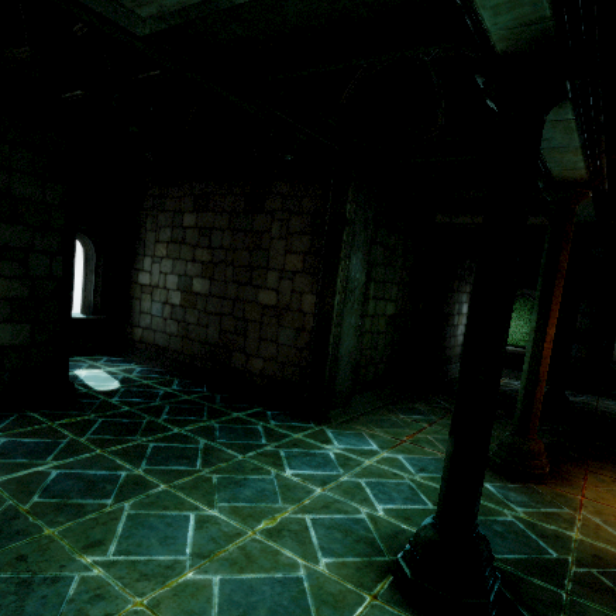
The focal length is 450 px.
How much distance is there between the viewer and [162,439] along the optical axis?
241 inches

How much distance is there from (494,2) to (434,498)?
4.85 m

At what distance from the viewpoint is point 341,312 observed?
7888 mm

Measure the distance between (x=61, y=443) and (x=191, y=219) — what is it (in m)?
5.83

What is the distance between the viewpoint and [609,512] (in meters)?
5.53

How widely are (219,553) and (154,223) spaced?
341 inches

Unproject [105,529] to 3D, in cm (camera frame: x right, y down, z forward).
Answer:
(-183, 200, 391)

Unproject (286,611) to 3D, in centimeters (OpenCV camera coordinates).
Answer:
(-16, 224, 320)

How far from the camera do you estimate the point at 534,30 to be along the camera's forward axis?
284 cm

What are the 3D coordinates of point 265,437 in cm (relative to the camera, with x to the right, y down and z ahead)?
(-65, 197, 666)

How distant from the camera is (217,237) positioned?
9626 millimetres

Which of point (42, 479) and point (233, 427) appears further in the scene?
point (233, 427)

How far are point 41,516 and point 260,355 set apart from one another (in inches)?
207

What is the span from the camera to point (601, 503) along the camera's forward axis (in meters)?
5.76

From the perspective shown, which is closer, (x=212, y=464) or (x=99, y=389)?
(x=212, y=464)

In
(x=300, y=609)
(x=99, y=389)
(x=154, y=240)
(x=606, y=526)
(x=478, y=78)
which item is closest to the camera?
(x=300, y=609)

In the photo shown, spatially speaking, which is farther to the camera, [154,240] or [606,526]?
[154,240]

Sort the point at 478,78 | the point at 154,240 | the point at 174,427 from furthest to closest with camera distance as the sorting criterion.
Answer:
1. the point at 154,240
2. the point at 174,427
3. the point at 478,78

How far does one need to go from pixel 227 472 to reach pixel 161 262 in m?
6.64

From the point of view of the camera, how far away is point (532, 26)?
280cm

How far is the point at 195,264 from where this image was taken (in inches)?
394

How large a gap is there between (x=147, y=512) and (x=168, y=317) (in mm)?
6703

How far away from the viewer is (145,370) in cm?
992
